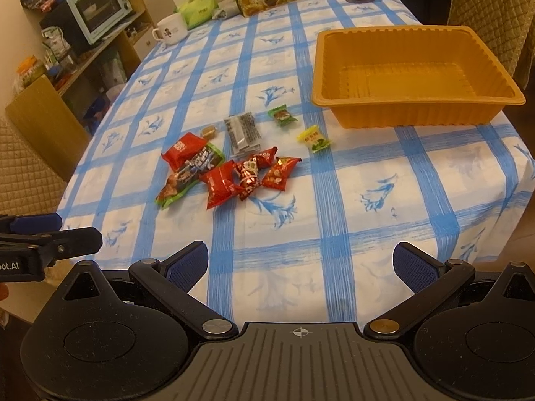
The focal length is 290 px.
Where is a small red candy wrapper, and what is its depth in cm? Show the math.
Location: (276, 175)
Endpoints: (271, 187), (289, 157)
Apparent size = sqrt((289 - 271)**2 + (187 - 157)**2) = 35 px
Real size ~ 4.2 cm
Depth = focal length * real size / apparent size = 290 * 4.2 / 35 = 34.8 cm
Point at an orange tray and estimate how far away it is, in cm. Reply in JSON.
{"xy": [391, 76], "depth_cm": 43.8}
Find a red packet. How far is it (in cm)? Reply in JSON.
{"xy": [219, 179], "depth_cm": 32.9}
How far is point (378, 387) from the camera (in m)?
0.039
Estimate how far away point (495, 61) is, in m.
0.323
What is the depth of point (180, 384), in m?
0.038
